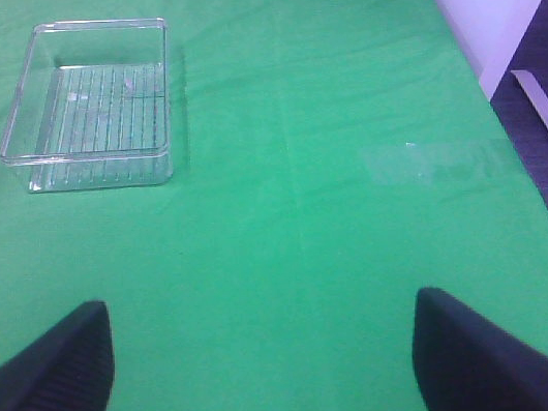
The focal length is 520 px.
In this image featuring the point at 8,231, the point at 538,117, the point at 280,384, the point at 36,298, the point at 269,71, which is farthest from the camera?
the point at 538,117

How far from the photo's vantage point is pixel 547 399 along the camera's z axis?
0.075 metres

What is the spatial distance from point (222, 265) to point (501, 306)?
0.693 ft

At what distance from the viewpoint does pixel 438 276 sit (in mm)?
408

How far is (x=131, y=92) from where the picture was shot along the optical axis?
1.717 feet

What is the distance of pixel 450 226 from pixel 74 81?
393mm

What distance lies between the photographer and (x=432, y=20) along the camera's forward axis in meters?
0.634

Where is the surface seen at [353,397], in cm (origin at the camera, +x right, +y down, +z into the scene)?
(5.2, 12.6, 34.7)

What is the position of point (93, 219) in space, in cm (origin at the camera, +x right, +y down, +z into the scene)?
(-14.9, 1.2, 42.4)

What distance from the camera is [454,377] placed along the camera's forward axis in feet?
0.336

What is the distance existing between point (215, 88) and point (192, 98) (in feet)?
0.093

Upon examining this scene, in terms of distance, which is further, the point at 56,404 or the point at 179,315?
the point at 179,315

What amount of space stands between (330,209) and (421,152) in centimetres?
11.6

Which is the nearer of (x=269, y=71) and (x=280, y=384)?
(x=280, y=384)

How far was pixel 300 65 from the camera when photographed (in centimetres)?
56.6

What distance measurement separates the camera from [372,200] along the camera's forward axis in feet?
1.487

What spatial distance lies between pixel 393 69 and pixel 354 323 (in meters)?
0.309

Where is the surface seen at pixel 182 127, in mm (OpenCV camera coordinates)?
(-89, -75, 497)

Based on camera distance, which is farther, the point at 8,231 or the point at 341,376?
the point at 8,231

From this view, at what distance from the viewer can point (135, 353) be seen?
357 mm

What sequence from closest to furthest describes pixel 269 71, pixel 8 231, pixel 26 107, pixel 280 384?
pixel 280 384 < pixel 8 231 < pixel 26 107 < pixel 269 71

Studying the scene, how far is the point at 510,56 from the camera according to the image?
2.014 ft

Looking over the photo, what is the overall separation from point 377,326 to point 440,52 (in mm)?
357
